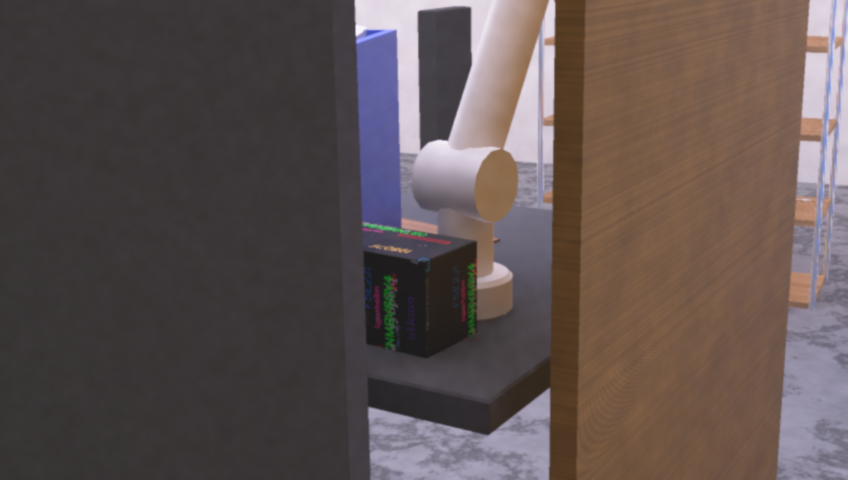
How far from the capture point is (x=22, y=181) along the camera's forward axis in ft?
2.37

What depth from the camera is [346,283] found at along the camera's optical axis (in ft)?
2.00

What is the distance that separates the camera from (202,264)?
656mm

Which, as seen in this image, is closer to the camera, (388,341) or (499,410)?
(499,410)

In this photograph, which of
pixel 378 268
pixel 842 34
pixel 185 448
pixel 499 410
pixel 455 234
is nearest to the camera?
pixel 185 448

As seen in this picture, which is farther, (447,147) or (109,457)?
(447,147)

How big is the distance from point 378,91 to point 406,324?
30.4cm

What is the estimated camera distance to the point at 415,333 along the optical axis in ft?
2.88

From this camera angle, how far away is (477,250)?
953mm

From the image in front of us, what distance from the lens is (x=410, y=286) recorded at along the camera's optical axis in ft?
2.85

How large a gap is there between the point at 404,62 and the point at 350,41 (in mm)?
4525

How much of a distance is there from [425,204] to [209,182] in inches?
13.64

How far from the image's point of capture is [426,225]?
1266 mm

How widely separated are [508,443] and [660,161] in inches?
57.53

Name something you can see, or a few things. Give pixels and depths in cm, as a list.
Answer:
- box (418, 289): 86.5 cm

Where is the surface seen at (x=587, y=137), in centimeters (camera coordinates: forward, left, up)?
(70.6, -10.2, 6.4)

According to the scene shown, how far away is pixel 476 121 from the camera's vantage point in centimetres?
94.3

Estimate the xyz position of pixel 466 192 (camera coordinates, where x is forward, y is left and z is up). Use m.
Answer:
(0.921, -0.034, 0.039)
